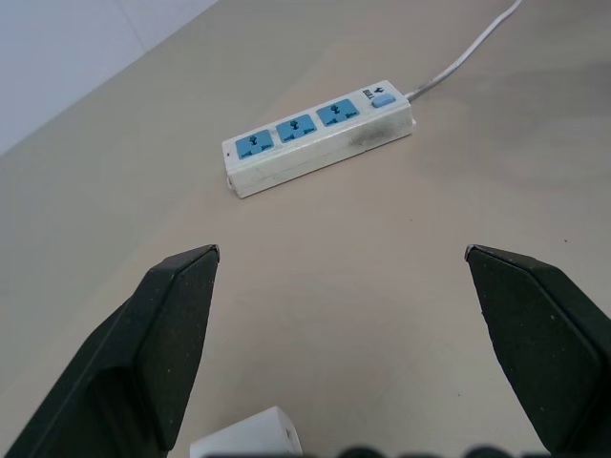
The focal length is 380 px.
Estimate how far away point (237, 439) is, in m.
0.180
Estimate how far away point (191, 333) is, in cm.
8.1
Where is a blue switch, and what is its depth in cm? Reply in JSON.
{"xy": [385, 99], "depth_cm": 33.1}
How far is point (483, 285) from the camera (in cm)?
9.7
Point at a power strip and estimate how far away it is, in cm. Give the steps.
Location: (347, 126)
Edge pixels: (227, 172), (409, 102)
Apparent size = √((409 - 227)² + (172 - 102)²) = 195 px
Actual size ≈ 17.0 cm
Depth = focal length · actual size / apparent size = 380 · 17.0 / 195 = 33.1 cm
